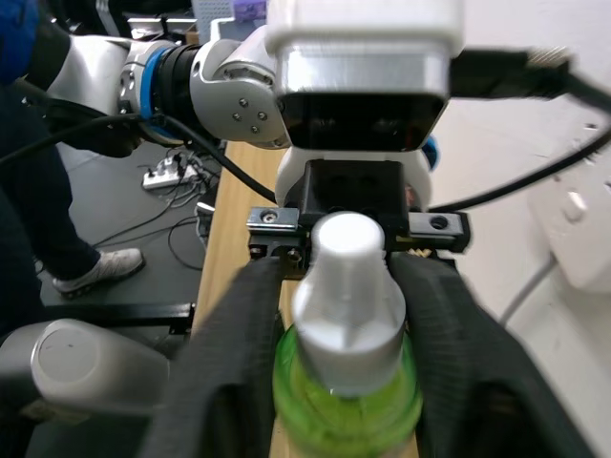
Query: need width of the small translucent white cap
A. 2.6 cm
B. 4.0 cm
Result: A
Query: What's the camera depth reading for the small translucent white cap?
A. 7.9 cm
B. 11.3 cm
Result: A
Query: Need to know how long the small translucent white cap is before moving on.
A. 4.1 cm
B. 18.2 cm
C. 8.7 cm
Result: A
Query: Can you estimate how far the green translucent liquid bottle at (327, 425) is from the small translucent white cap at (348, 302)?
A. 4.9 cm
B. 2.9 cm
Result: B
